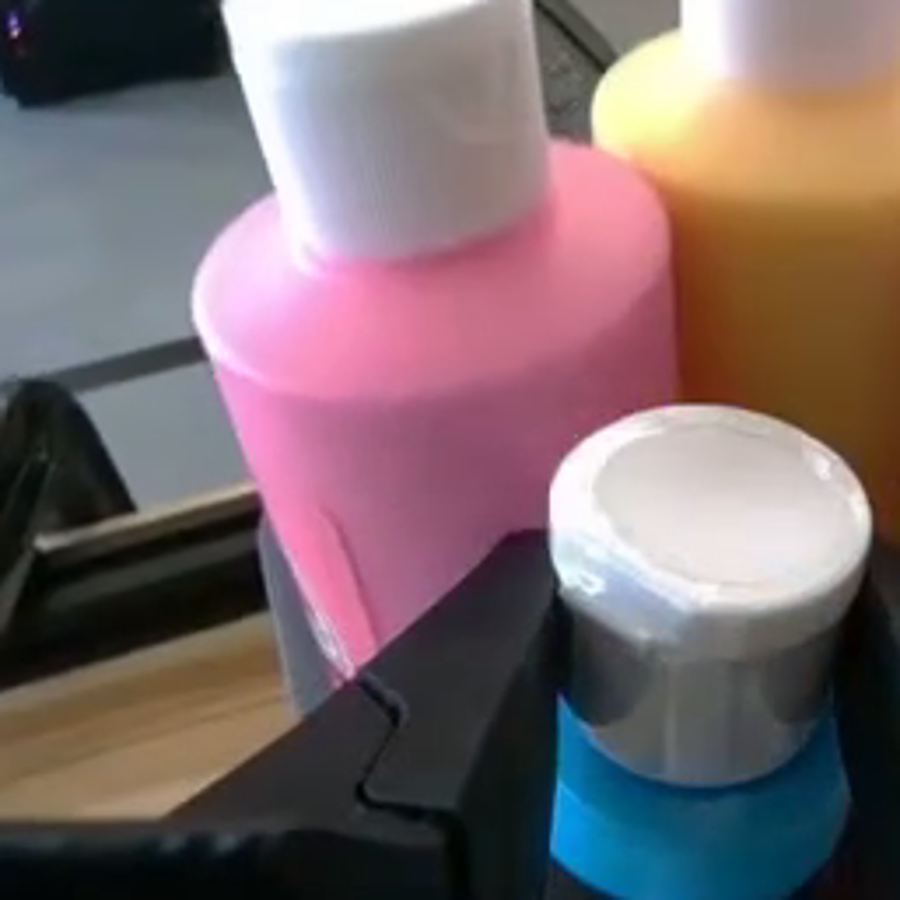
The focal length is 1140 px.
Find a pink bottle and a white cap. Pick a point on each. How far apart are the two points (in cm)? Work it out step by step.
Pink bottle: pixel (432, 292), depth ≈ 10.6 cm
White cap: pixel (379, 26), depth ≈ 9.4 cm
Difference across the image ≈ 2.1 cm
Depth difference = 10.6 − 9.4 = 1.2 cm
Distance = √(difference across the image² + depth difference²) = √(2.1² + 1.2²) = 2.4 cm
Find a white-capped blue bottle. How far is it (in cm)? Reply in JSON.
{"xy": [705, 502], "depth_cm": 9.3}
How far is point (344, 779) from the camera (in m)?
0.062
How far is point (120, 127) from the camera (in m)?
2.376
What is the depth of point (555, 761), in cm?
9.8
